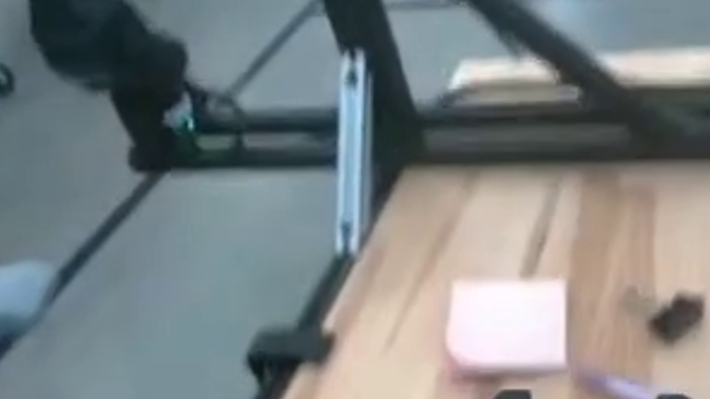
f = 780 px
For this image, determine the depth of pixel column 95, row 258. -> The camera is 226.6 centimetres from pixel column 95, row 258.
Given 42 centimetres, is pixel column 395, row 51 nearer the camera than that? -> Nope
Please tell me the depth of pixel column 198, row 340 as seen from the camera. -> I'd estimate 186.6 centimetres.
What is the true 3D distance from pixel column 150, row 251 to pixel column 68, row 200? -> Approximately 48.4 centimetres.
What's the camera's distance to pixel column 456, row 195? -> Looks like 62.4 centimetres.
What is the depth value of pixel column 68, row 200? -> Estimated at 257.0 centimetres.
